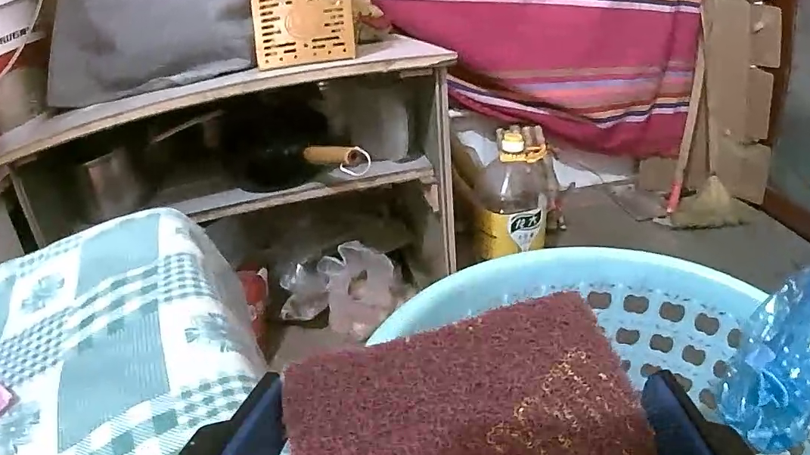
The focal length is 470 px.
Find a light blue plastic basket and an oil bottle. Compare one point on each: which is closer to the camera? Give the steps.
Light blue plastic basket: at (668, 311), depth: about 26.1 cm
Oil bottle: at (512, 192), depth: about 102.6 cm
Compare the depths: 26.1 < 102.6
Closer: light blue plastic basket
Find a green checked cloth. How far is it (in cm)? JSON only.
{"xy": [117, 335], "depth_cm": 22.4}
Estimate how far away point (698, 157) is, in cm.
136.9
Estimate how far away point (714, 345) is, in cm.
24.9
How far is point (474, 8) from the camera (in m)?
0.960
